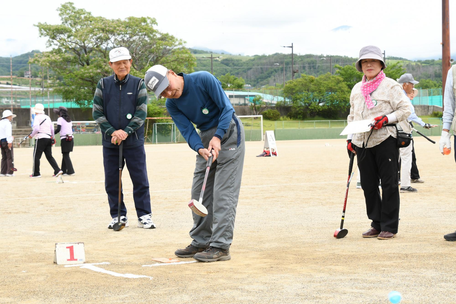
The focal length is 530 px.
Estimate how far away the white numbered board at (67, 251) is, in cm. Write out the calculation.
Edges: (54, 253), (84, 253)
True size ≈ 26.7 cm
Size in pixels = 84 − 54 = 30 px
Depth = focal length × true size / size in pixels = 530 × 26.7 / 30 = 471.7 cm
